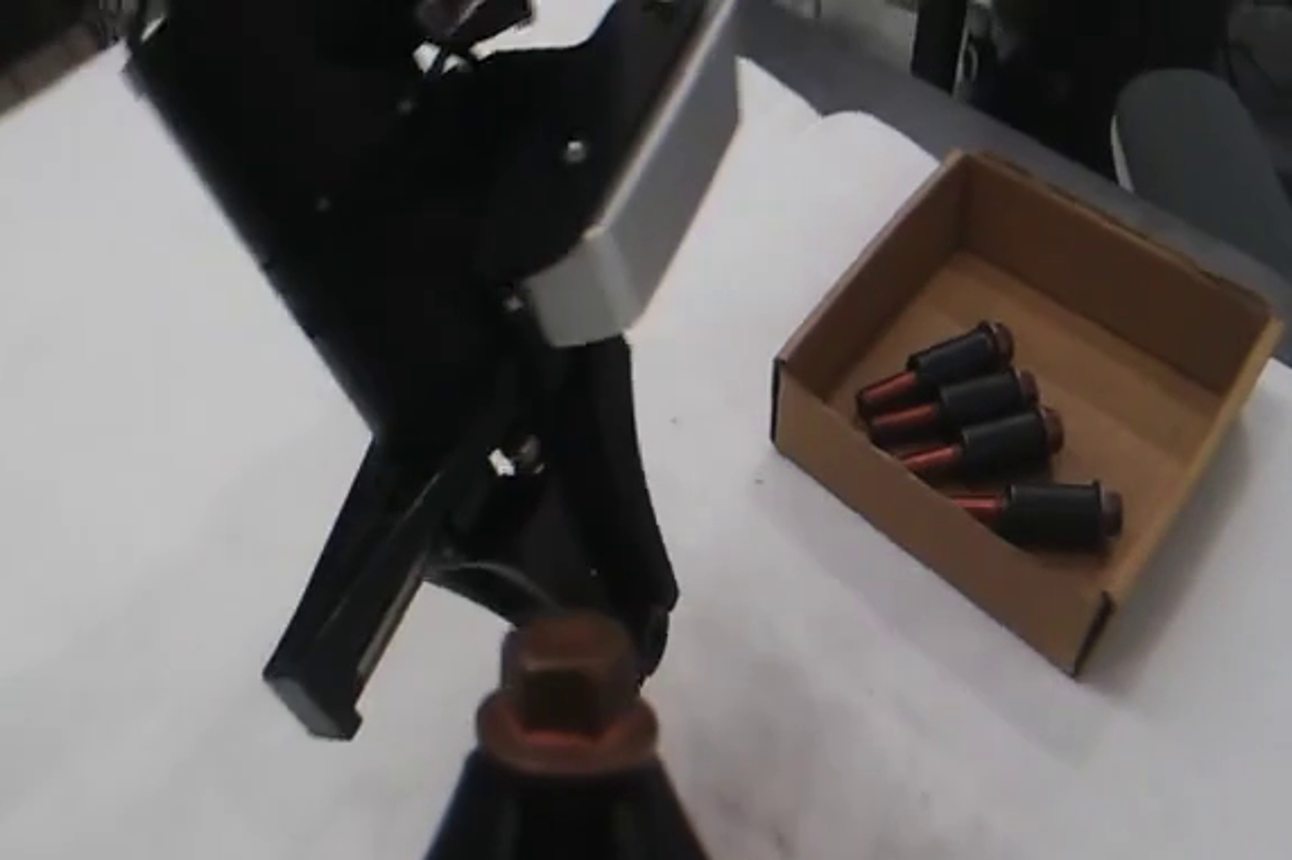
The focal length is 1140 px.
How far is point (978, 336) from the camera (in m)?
0.445
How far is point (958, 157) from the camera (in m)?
0.487
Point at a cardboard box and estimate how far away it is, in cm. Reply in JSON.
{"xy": [1148, 349], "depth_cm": 47.6}
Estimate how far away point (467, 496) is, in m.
0.248
